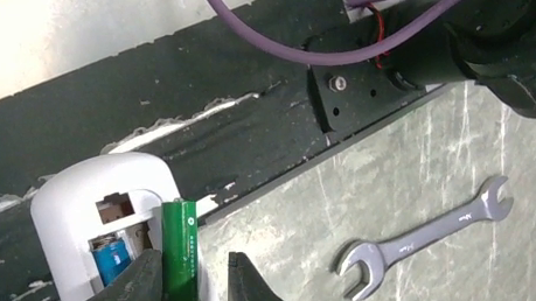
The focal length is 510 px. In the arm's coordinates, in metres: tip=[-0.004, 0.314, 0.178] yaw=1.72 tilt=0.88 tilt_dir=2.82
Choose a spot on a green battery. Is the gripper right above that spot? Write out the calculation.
Green battery: at (179, 223)
Where the gripper would land: (191, 264)
Offset right in the picture ≈ -0.005 m
Offset up in the picture ≈ 0.013 m
Picture right, in the arm's axes = (cos(yaw), sin(yaw)) = (cos(1.72), sin(1.72)) = (-0.149, 0.989)
Picture up, in the arm's axes = (-sin(yaw), cos(yaw)) = (-0.989, -0.149)
Move = offset right × picture right + offset up × picture up = -0.005 × (-0.149, 0.989) + 0.013 × (-0.989, -0.149) = (-0.012, -0.007) m
Target = tip + move = (-0.004, 0.314) + (-0.012, -0.007) = (-0.016, 0.307) m
Length of the move = √((-0.012)² + (-0.007)²) = 0.014 m
Lined up (within 0.02 m)? 0.014 < 0.02, so yes
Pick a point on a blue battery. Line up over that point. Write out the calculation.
Blue battery: at (110, 254)
Where the gripper would land: (191, 264)
Offset right in the picture ≈ -0.021 m
Offset up in the picture ≈ 0.003 m
Picture right, in the arm's axes = (cos(yaw), sin(yaw)) = (cos(1.72), sin(1.72)) = (-0.149, 0.989)
Picture up, in the arm's axes = (-sin(yaw), cos(yaw)) = (-0.989, -0.149)
Move = offset right × picture right + offset up × picture up = -0.021 × (-0.149, 0.989) + 0.003 × (-0.989, -0.149) = (0.000, -0.021) m
Target = tip + move = (-0.004, 0.314) + (0.000, -0.021) = (-0.004, 0.293) m
Length of the move = √(0.000² + (-0.021)²) = 0.021 m
Lined up already (within 0.02 m)? 0.021 ≥ 0.02, so no
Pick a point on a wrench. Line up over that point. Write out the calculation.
Wrench: at (375, 256)
Where the gripper would land: (191, 264)
Offset right in the picture ≈ 0.245 m
Offset up in the picture ≈ -0.056 m
Picture right, in the arm's axes = (cos(yaw), sin(yaw)) = (cos(1.72), sin(1.72)) = (-0.149, 0.989)
Picture up, in the arm's axes = (-sin(yaw), cos(yaw)) = (-0.989, -0.149)
Move = offset right × picture right + offset up × picture up = 0.245 × (-0.149, 0.989) + (-0.056) × (-0.989, -0.149) = (0.019, 0.251) m
Target = tip + move = (-0.004, 0.314) + (0.019, 0.251) = (0.015, 0.565) m
Length of the move = √(0.019² + 0.251²) = 0.252 m
Lined up already (within 0.02 m)? 0.252 ≥ 0.02, so no
